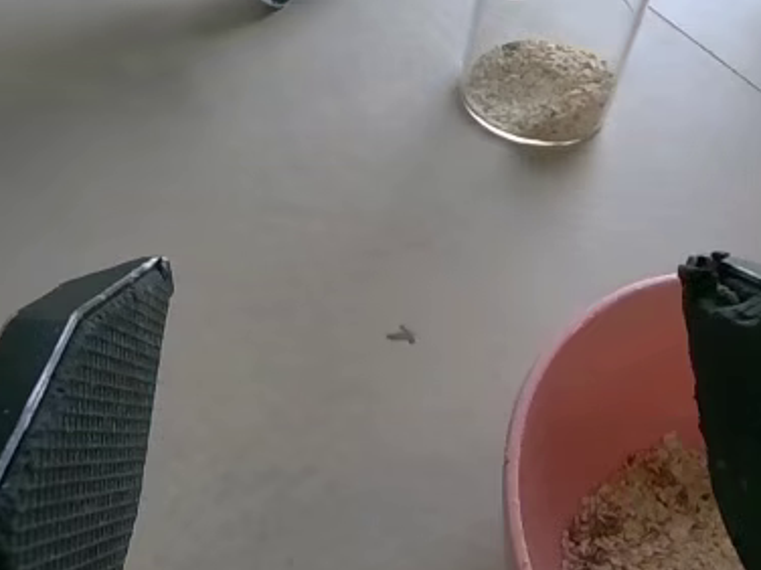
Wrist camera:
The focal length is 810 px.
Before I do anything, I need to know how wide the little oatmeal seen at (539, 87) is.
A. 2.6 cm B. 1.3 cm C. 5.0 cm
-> C.
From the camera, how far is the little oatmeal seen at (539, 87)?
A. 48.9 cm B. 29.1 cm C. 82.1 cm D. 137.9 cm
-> B.
